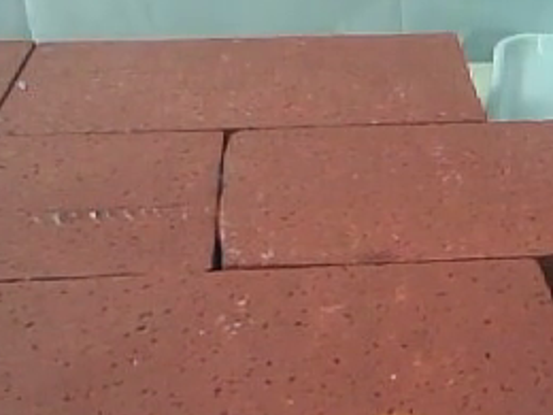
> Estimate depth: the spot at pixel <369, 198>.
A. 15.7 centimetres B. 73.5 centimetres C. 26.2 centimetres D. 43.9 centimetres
D
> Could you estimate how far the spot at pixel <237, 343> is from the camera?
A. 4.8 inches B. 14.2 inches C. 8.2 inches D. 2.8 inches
B
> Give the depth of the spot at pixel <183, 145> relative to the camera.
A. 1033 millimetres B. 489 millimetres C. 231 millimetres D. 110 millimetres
B
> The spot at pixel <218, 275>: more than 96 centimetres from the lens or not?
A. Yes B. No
B
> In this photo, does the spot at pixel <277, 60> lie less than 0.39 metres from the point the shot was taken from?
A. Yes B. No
B
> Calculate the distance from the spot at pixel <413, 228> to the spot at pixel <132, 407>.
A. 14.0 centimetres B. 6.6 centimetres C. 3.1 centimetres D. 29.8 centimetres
A
